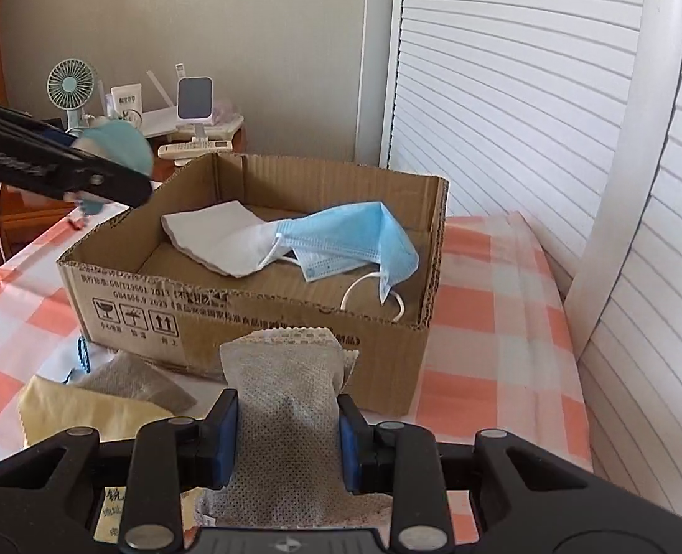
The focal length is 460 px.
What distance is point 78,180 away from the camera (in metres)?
0.159

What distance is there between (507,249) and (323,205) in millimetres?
203

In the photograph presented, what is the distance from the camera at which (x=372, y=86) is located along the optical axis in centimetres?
102.4

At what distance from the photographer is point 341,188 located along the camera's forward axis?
0.476 m

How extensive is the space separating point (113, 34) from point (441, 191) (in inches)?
33.65

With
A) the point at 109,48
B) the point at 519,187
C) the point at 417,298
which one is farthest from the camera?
the point at 109,48

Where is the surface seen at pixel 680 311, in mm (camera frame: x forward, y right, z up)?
(283, 260, -22)

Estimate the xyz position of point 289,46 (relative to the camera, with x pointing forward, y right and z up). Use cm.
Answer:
(95.3, -10.5, 52.1)

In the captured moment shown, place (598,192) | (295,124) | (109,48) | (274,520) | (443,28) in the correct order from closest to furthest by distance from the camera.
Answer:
(274,520), (598,192), (443,28), (109,48), (295,124)

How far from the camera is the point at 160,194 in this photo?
401 millimetres

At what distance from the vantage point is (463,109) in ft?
2.270

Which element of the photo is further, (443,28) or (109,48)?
(109,48)

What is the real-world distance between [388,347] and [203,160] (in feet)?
1.031

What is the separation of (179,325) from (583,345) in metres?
0.357

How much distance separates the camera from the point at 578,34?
400 mm

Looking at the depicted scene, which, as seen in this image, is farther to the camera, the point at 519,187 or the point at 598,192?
the point at 519,187

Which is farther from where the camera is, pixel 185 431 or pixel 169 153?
pixel 169 153

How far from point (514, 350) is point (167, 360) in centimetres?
26.5

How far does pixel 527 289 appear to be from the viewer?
0.424m

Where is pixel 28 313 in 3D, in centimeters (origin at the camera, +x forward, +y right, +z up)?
(34.7, -27.8, -3.1)

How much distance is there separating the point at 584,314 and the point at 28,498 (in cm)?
44.3

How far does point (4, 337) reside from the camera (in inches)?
12.53

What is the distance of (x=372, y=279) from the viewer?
15.21 inches
